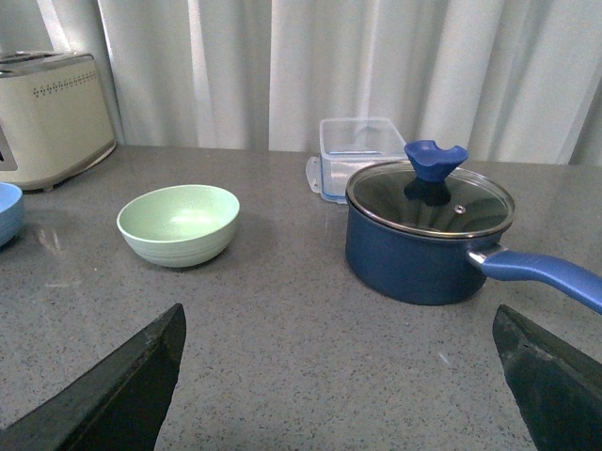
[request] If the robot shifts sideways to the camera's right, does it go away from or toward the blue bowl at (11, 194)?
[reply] away from
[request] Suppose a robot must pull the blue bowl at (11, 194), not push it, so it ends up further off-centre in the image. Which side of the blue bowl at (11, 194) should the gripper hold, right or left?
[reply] left
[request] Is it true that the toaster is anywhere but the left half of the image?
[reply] no
